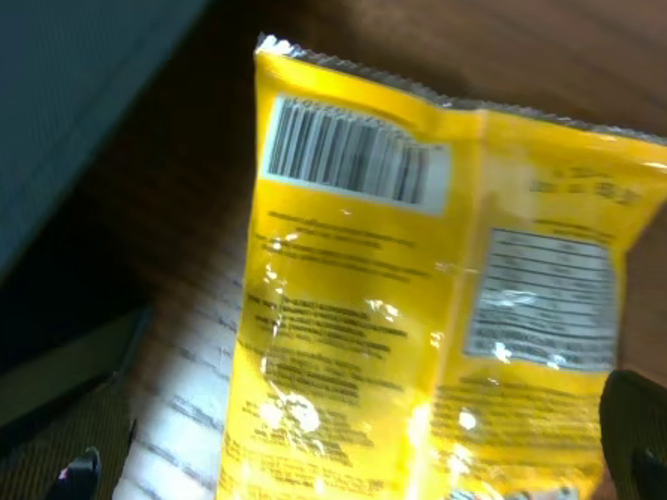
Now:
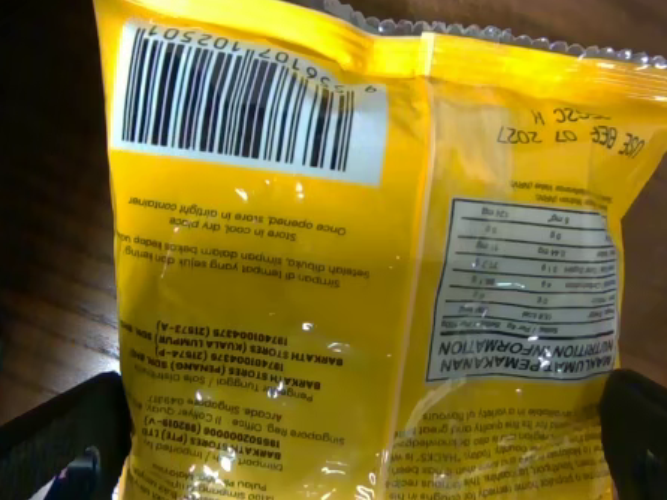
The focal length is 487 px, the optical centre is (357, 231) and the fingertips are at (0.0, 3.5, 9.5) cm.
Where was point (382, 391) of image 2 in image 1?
[432, 357]
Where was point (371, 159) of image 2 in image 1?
[437, 197]
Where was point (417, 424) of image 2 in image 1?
[455, 384]
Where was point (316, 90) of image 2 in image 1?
[402, 147]
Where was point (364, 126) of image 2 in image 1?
[433, 173]
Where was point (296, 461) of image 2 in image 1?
[369, 400]
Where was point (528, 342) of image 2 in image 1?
[543, 335]
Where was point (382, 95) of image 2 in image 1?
[446, 152]
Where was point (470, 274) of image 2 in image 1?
[500, 281]
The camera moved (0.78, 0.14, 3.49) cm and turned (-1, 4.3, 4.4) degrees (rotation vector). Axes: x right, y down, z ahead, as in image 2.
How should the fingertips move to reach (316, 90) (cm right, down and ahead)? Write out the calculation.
Match in image 1: (402, 147)
Lens distortion: small
With the camera's turn undone = (402, 147) rotated by (1, -4.3, -4.4) degrees = (359, 137)
Parallax in y = 137 - 90 = 47 px
Pixels from centre = 137 - 231 = -94 px
Depth = (focal length * move down - pixels from centre * move ahead) / parallax = (487 * 0.14 - (-94) * 3.49) / 47 = (68.18 - (-328.06)) / 47 = 396.24 / 47 = 8.4 cm
Right of the camera = (x - centre x) * depth / focal length = (316 - 357) * 8.4 / 487 = -0.7 cm
Down from the camera = (y - centre y) * depth / focal length = (90 - 231) * 8.4 / 487 = -2.4 cm
Offset = (right, down, depth) - fingertips = (-0.7, -2.4, 8.4) - (0.0, 3.5, 9.5) = (-0.7, -5.9, -1.1) cm
Would closing now pinch that exact spot? no
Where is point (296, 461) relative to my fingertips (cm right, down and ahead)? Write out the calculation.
Match in image 1: (369, 400)
Lens distortion: small
With the camera's turn undone = (369, 400) rotated by (1, -4.3, -4.4) degrees = (345, 391)
Parallax in y = 391 - 461 = -70 px
Pixels from centre = 391 - 231 = 160 px
Depth = (focal length * move down - pixels from centre * move ahead) / parallax = (487 * 0.14 - 160 * 3.49) / (-70) = (68.18 - 558.4) / (-70) = -490.22 / (-70) = 7.0 cm
Right of the camera = (x - centre x) * depth / focal length = (296 - 357) * 7.0 / 487 = -0.9 cm
Down from the camera = (y - centre y) * depth / focal length = (461 - 231) * 7.0 / 487 = 3.3 cm
Offset = (right, down, depth) - fingertips = (-0.9, 3.3, 7.0) - (0.0, 3.5, 9.5) = (-0.9, -0.2, -2.5) cm
Would closing now pinch that exact spot? maybe
